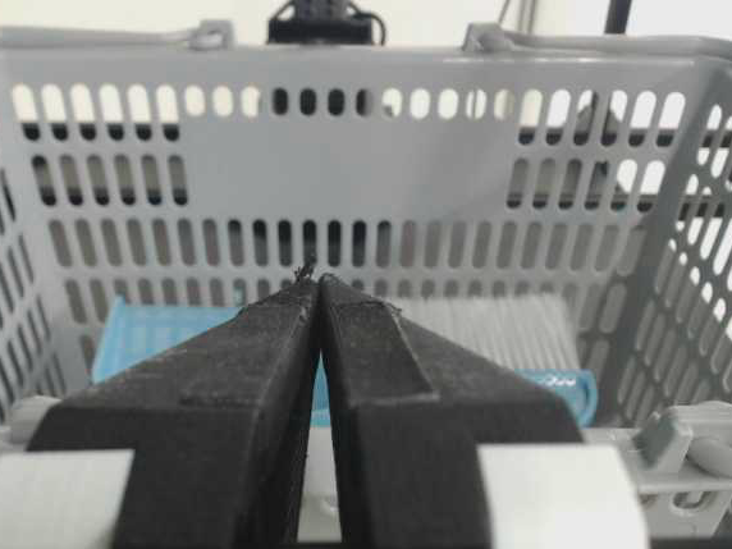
<question>Can you estimate how far the spot at pixel [110, 524] is from the spot at pixel [522, 426] (inches)? Round it. Spell it out.</question>
<answer>two inches</answer>
<question>Does the spot at pixel [145, 433] sit beyond the 9.1 inches mark from the camera? Write 1 for yes and 0 for no.</question>
<answer>0</answer>
<question>How much distance separates the camera from the spot at pixel [522, 426] (inches)? Round it. Spell it out.</question>
<answer>four inches</answer>
<question>Tell me the distance from the viewpoint to the spot at pixel [499, 419]. Answer in inches. Round it. Spell it out.</question>
<answer>four inches</answer>
<question>I'm checking: the spot at pixel [81, 415] further than 3 inches from the camera? Write 1 for yes and 0 for no.</question>
<answer>1</answer>
<question>Is the separation between the spot at pixel [110, 524] and the camera under 8 inches? Write 1 for yes and 0 for no.</question>
<answer>1</answer>
<question>So how far is the spot at pixel [529, 420] from the spot at pixel [81, 415] (inches)? Round it. Spell it out.</question>
<answer>two inches</answer>
